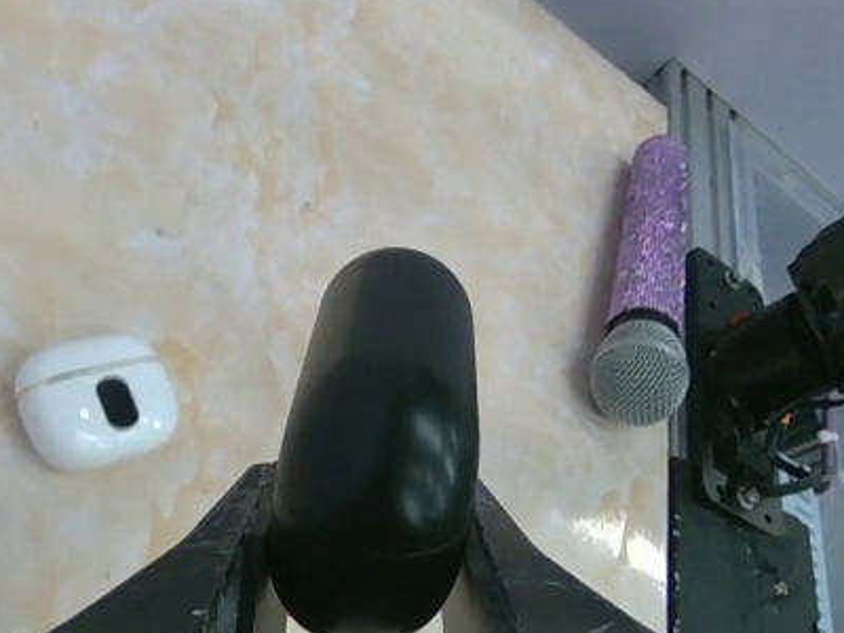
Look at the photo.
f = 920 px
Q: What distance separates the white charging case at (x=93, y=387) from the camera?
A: 30.7 centimeters
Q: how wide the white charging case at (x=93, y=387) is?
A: 5.2 centimeters
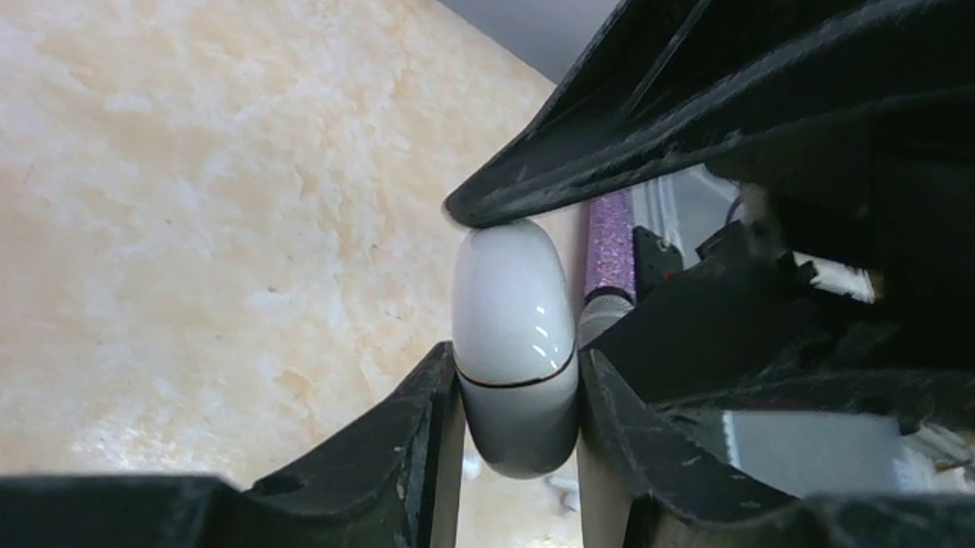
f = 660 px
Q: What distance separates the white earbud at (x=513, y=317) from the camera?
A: 11.3 centimeters
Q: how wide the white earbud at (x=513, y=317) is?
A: 2.1 centimeters
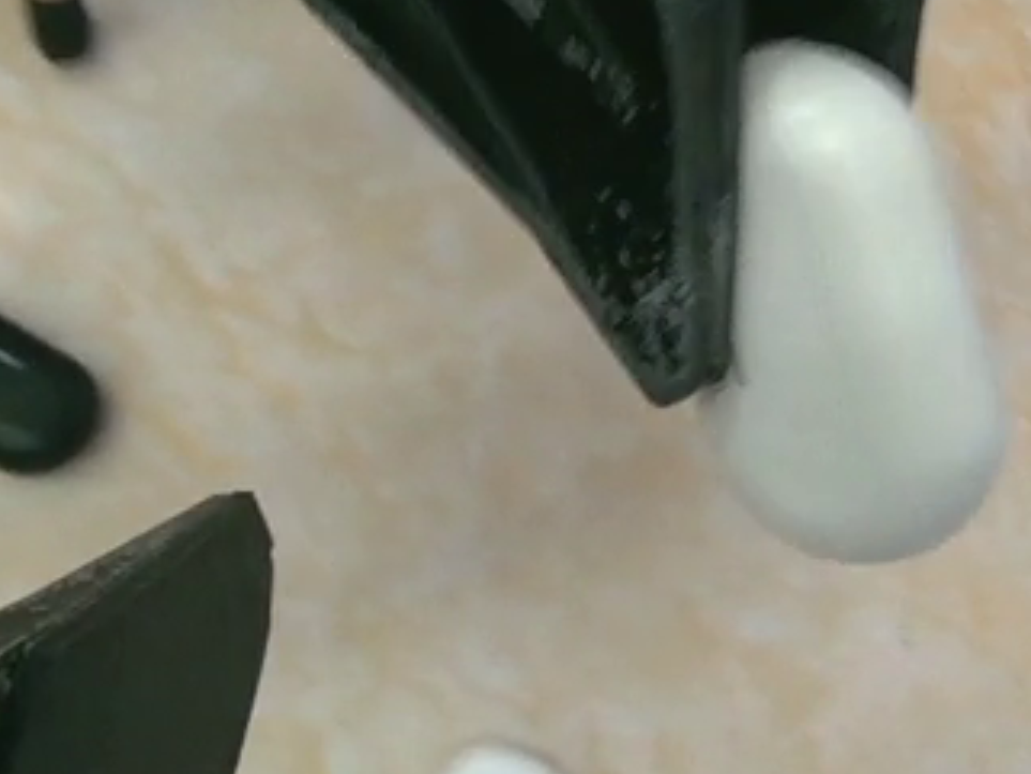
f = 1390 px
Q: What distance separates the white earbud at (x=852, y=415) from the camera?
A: 16.2 centimeters
